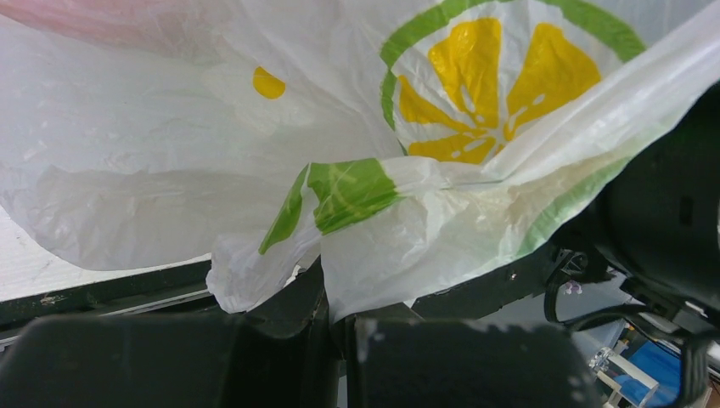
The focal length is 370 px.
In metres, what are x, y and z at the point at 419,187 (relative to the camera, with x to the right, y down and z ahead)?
(0.015, -0.005, 0.090)

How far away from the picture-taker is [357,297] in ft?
0.291

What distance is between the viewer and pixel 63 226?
7.67 inches

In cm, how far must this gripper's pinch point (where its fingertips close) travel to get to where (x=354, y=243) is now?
5.7

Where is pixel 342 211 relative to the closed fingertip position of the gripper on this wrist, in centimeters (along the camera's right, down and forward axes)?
(0.1, -1.6, -5.6)

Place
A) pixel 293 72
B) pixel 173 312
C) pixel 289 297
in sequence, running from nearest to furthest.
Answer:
pixel 289 297, pixel 293 72, pixel 173 312

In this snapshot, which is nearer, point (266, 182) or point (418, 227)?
point (418, 227)

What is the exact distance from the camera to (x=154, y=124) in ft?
0.646

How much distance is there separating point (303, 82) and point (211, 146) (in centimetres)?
6.7

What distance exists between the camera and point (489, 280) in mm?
438

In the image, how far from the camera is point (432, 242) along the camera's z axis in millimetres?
92

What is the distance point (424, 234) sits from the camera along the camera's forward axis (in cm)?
9.2

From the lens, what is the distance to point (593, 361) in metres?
0.832

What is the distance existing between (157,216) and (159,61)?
8.8 centimetres

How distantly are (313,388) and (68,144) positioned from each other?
191 mm

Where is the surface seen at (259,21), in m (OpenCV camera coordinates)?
(-0.054, -0.103, 0.200)

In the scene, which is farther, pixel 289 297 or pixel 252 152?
pixel 252 152

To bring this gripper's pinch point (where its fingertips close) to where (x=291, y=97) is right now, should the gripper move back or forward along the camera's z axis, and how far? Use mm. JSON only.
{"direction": "forward", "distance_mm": 77}

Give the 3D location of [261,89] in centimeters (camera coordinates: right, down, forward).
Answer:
(-5.7, -7.0, 21.7)

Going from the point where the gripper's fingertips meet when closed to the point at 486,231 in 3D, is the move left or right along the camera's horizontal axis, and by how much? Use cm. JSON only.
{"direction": "right", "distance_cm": 3.8}

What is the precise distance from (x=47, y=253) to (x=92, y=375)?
0.221 m

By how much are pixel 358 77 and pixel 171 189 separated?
0.130 metres

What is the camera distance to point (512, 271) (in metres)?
0.457

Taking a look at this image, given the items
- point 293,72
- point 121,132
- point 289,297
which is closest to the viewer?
point 289,297

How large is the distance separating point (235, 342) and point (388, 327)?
0.60 inches

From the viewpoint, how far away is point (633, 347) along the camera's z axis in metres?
0.925

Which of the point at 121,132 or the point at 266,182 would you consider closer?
the point at 121,132
